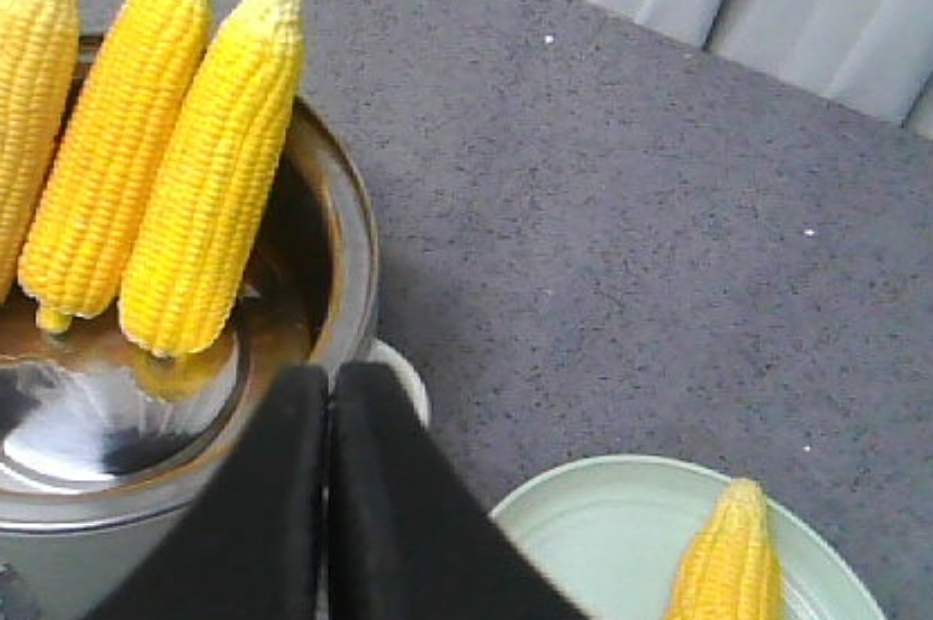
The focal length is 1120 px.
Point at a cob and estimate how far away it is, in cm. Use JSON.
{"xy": [118, 135], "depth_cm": 47.0}
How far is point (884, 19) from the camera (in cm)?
65.8
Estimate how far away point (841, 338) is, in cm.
59.7
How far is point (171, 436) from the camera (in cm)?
49.3
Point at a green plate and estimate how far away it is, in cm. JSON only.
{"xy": [608, 524], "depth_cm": 50.7}
